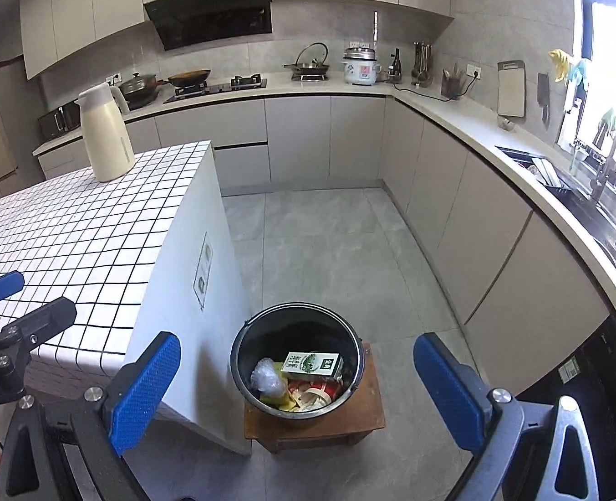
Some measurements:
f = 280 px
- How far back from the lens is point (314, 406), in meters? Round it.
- Somewhere near 0.48 meters.
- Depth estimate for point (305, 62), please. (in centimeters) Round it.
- It's 185 centimeters away.
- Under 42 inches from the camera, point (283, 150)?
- No
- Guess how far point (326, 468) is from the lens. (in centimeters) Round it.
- It's about 81 centimeters away.
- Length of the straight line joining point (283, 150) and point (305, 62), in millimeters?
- Just about 797 millimeters.
